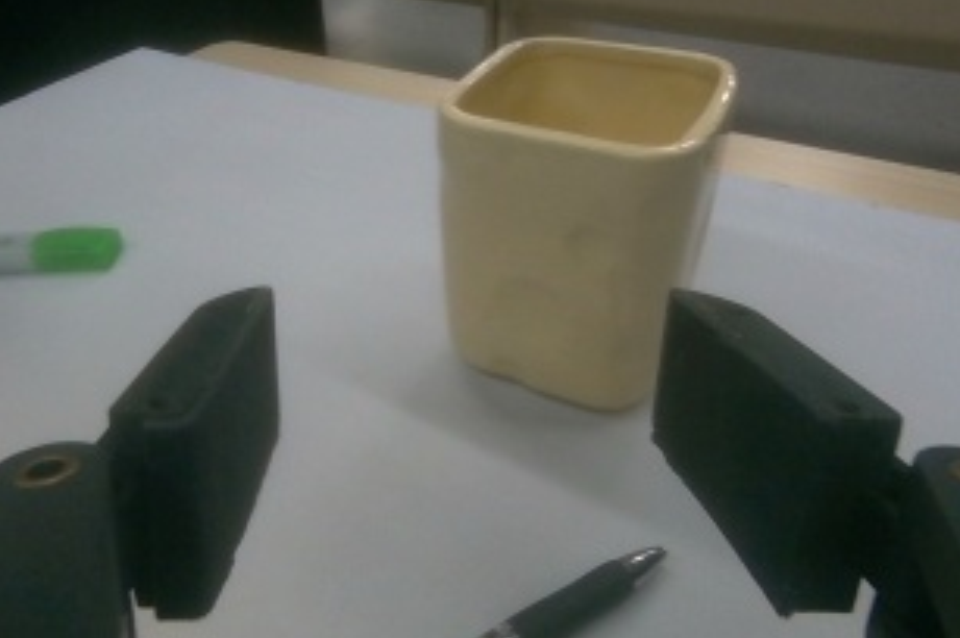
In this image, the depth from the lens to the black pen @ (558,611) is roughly 7.5 in.
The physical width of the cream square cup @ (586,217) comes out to 3.3 in.
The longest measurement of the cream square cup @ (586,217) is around 5.2 in.
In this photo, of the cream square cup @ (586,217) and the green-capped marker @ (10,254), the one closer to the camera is the cream square cup.
